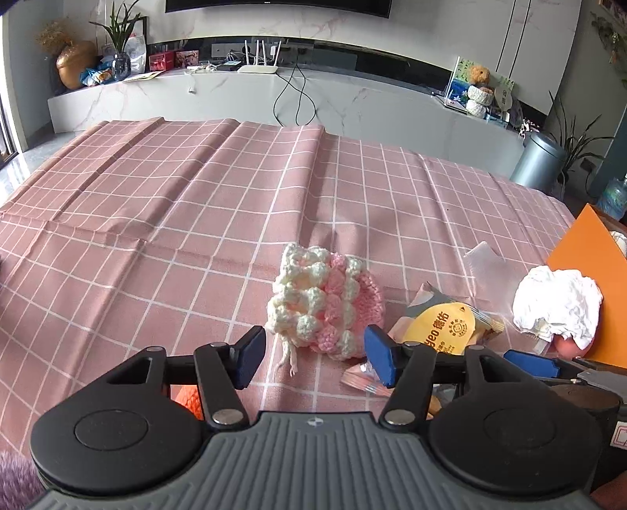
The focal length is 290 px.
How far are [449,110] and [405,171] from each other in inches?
45.68

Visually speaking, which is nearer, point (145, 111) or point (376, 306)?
point (376, 306)

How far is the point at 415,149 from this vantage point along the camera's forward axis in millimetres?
1438

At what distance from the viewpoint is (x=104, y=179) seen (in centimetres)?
35.2

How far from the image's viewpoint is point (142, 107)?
4.396 ft

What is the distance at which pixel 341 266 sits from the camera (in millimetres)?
237

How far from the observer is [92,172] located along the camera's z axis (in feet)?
1.178

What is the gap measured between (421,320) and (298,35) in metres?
1.663

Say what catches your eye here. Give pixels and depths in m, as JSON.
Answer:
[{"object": "crocheted pink-and-cream pouch", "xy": [323, 300], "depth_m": 0.206}, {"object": "marble TV console", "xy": [234, 93], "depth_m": 1.298}, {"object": "pink checked tablecloth", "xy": [156, 219], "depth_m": 0.303}]

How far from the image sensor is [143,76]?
124.4 centimetres

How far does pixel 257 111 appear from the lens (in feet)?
4.500

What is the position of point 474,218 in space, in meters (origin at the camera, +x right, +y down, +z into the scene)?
(0.239, -0.065, 0.388)

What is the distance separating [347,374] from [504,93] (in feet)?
6.034

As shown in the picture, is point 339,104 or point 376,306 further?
point 339,104

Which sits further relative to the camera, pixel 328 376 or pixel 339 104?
pixel 339 104

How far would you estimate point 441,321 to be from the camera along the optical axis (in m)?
0.217

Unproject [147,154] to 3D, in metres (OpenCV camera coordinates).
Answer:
(-0.280, -0.180, 0.408)

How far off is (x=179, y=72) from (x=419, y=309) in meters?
1.723
